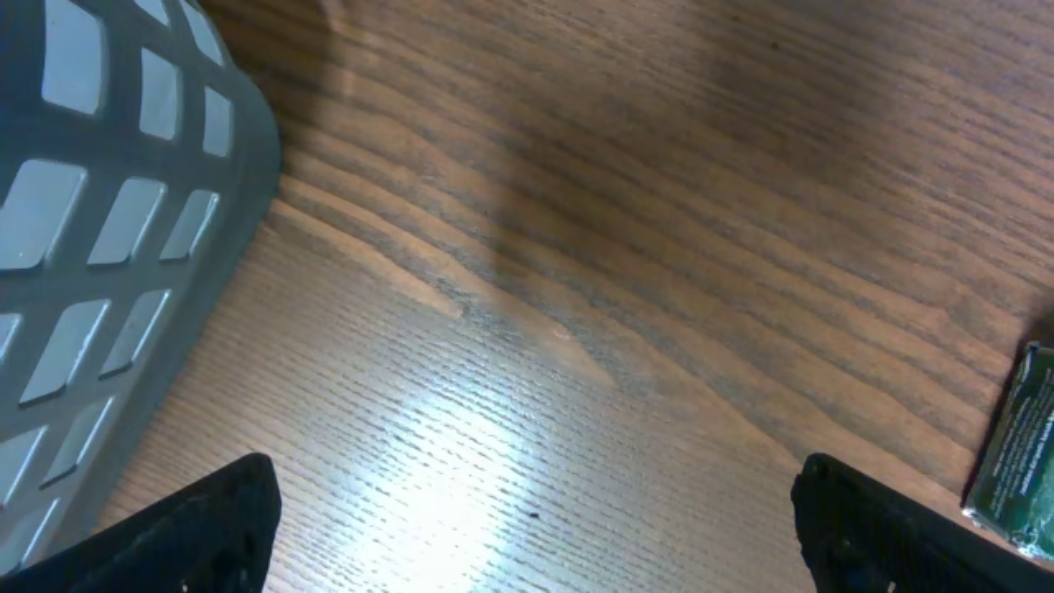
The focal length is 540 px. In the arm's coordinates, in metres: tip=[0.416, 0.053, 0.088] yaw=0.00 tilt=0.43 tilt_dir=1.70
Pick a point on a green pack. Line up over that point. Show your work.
Green pack: pixel (1008, 508)
Going straight down, the gripper lands at: (546, 383)
Offset right in the picture ≈ 0.151 m
Offset up in the picture ≈ -0.036 m
Picture right, in the arm's axes = (cos(yaw), sin(yaw)) = (cos(0.00), sin(0.00)) = (1.000, 0.000)
Picture up, in the arm's axes = (-sin(yaw), cos(yaw)) = (0.000, 1.000)
Move = offset right × picture right + offset up × picture up = 0.151 × (1.000, 0.000) + (-0.036) × (0.000, 1.000) = (0.151, -0.036) m
Goal = tip + move = (0.416, 0.053) + (0.151, -0.036) = (0.567, 0.017) m
Length of the move = √(0.151² + (-0.036)²) = 0.155 m
Lined up before the move (within 0.02 m)? 0.155 ≥ 0.02, so no
